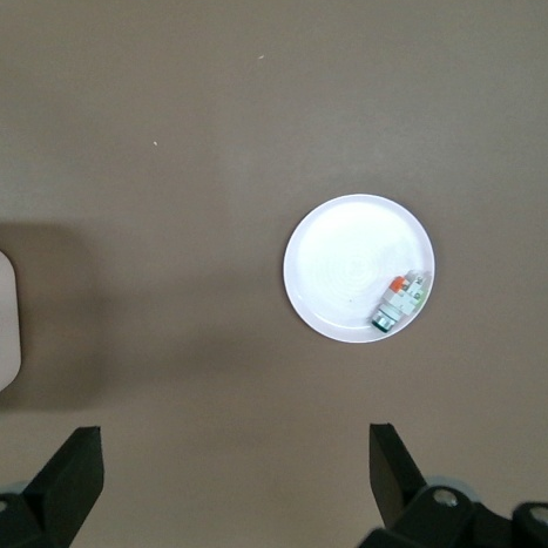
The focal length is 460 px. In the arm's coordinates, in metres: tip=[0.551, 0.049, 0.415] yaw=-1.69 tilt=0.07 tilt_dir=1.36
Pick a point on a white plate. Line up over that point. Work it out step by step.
White plate: at (358, 242)
Going straight down, the gripper lands at: (276, 278)
Gap right in the picture ≈ 0.103 m
Gap up in the picture ≈ 0.045 m
Picture right, in the arm's axes = (cos(yaw), sin(yaw)) = (cos(-1.69), sin(-1.69)) = (-0.119, -0.993)
Picture up, in the arm's axes = (-sin(yaw), cos(yaw)) = (0.993, -0.119)
Move = gap right · picture right + gap up · picture up = 0.103 · (-0.119, -0.993) + 0.045 · (0.993, -0.119) = (0.032, -0.108) m
New position = tip + move = (0.551, 0.049) + (0.032, -0.108) = (0.583, -0.059) m
Distance to move = √(0.032² + (-0.108)²) = 0.113 m
Lined up to begin with (within 0.02 m)? 0.113 ≥ 0.02, so no
